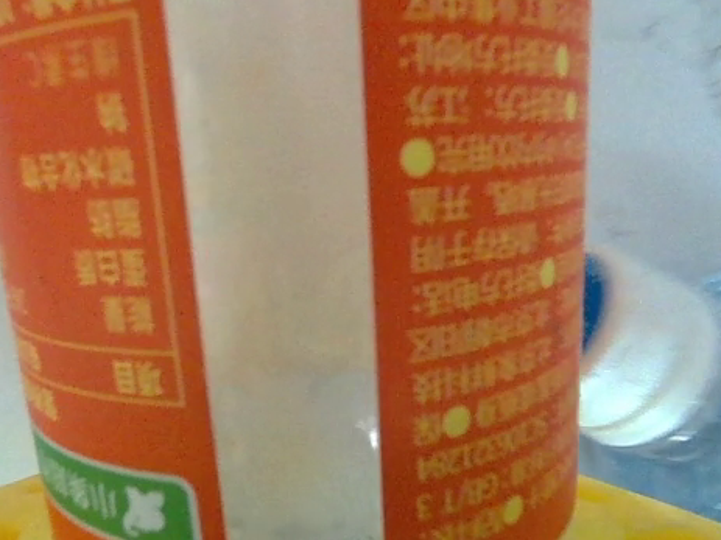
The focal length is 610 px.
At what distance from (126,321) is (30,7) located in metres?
0.023

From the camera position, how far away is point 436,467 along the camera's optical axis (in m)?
0.050

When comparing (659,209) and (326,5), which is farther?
(659,209)

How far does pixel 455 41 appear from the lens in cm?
4.4

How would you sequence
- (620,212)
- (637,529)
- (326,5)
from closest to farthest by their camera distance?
(326,5) → (637,529) → (620,212)

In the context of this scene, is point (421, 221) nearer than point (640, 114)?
Yes

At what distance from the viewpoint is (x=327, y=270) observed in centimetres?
4.7

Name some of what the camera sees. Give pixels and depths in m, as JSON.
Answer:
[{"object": "orange-labelled bottle", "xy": [274, 310], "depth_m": 0.047}]

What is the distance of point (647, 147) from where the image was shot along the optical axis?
0.158 meters

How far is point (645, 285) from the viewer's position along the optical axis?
0.100 metres

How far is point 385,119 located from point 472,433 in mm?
26

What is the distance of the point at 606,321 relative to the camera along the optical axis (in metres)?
0.096

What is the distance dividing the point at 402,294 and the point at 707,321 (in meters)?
0.076

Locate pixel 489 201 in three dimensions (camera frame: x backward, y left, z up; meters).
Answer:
(-0.048, -0.010, 0.005)

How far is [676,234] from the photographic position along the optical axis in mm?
160

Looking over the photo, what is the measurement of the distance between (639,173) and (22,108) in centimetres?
14.8

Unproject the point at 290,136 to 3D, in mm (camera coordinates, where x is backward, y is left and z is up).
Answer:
(-44, 5, 10)

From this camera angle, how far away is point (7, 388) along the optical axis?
10.7cm
